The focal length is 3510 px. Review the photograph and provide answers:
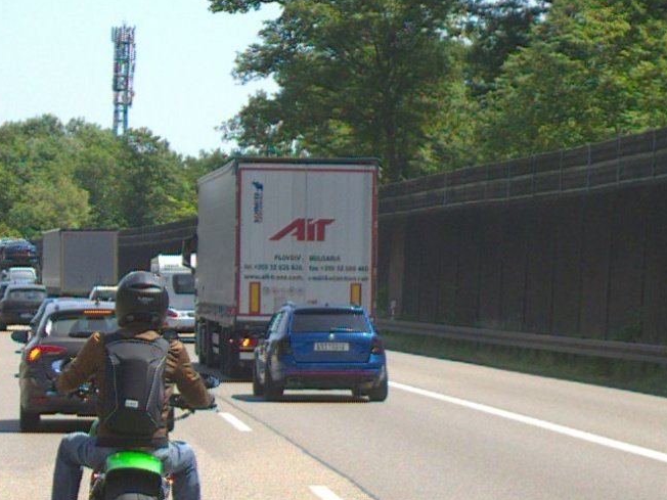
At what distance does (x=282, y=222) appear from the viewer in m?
62.7

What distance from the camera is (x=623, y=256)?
7732 centimetres

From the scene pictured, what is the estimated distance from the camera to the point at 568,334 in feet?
250

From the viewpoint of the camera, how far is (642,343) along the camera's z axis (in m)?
66.9

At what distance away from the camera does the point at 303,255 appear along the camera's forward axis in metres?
62.7

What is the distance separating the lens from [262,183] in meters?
62.4
